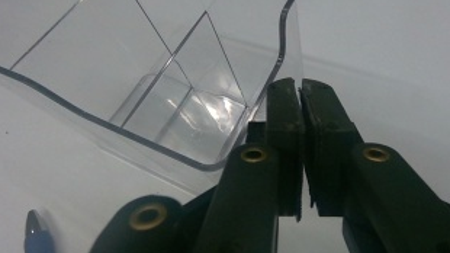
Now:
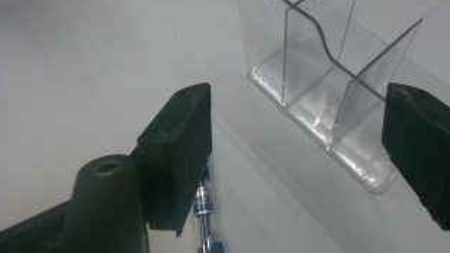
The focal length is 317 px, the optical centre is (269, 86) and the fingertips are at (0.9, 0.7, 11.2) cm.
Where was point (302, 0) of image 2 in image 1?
[21, 59]
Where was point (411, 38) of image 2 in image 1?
[211, 25]
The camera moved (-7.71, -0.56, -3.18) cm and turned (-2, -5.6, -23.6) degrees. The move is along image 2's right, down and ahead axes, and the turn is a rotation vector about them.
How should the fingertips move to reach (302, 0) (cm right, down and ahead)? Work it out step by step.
Match in image 1: (21, 59)
Lens distortion: small
With the camera's turn undone = (21, 59) rotated by (2, 5.6, 23.6) degrees = (96, -36)
Disparity in x = 96 − 302 = -206 px
Pixels from centre = 96 − 269 = -173 px
Depth = (focal length × move right − pixels from centre × move ahead) / disparity = (317 × (-7.71) − (-173) × (-3.18)) / (-206) = (-2444.07 − 550.14) / (-206) = -2994.21 / (-206) = 14.5 cm
Right of the camera = (x − centre x) × depth / focal length = (302 − 269) × 14.5 / 317 = 1.5 cm
Down from the camera = (y − centre y) × depth / focal length = (0 − 86) × 14.5 / 317 = -3.9 cm
Offset = (right, down, depth) − fingertips = (1.5, -3.9, 14.5) − (0.9, 0.7, 11.2) = (0.6, -4.6, 3.3) cm
Between the fingers? no
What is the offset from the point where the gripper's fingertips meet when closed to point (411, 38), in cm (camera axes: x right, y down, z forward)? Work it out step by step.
Match in image 1: (211, 25)
Lens distortion: small
With the camera's turn undone = (211, 25) rotated by (2, 5.6, 23.6) degrees = (273, 2)
Disparity in x = 273 − 411 = -138 px
Pixels from centre = 273 − 269 = 4 px
Depth = (focal length × move right − pixels from centre × move ahead) / disparity = (317 × (-7.71) − 4 × (-3.18)) / (-138) = (-2444.07 − (-12.72)) / (-138) = -2431.35 / (-138) = 17.6 cm
Right of the camera = (x − centre x) × depth / focal length = (411 − 269) × 17.6 / 317 = 7.9 cm
Down from the camera = (y − centre y) × depth / focal length = (38 − 86) × 17.6 / 317 = -2.7 cm
Offset = (right, down, depth) − fingertips = (7.9, -2.7, 17.6) − (0.9, 0.7, 11.2) = (7.0, -3.4, 6.4) cm
Between the fingers? no
